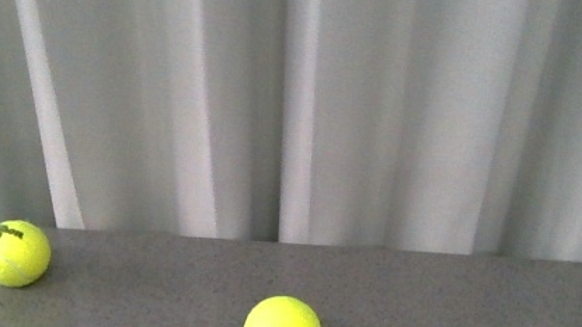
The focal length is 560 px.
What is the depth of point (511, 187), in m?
0.658
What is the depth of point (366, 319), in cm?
55.9
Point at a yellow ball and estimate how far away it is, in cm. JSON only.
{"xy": [14, 249], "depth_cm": 55.5}
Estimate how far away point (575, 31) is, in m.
0.557
